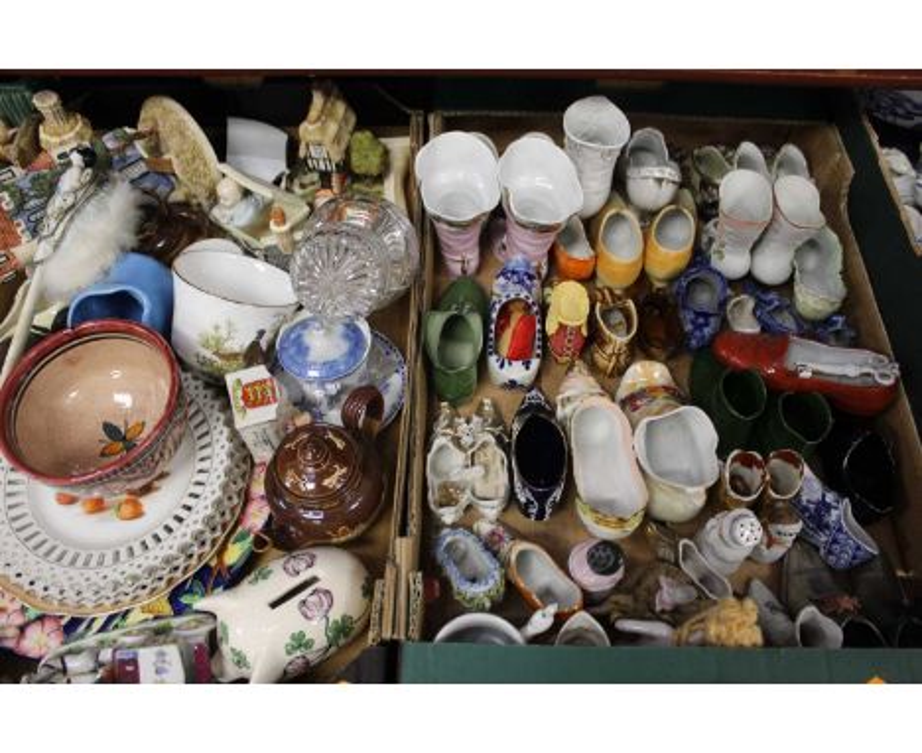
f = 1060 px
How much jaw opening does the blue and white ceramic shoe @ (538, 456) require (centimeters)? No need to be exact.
around 5 centimeters
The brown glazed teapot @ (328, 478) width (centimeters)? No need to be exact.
around 9 centimeters
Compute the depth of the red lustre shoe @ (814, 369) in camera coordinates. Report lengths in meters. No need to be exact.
around 0.92 meters
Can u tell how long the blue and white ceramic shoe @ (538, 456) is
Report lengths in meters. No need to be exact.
around 0.11 meters
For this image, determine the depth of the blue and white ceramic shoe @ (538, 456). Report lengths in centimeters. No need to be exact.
around 89 centimeters
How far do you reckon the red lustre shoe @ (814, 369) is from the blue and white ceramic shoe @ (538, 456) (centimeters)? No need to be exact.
around 25 centimeters
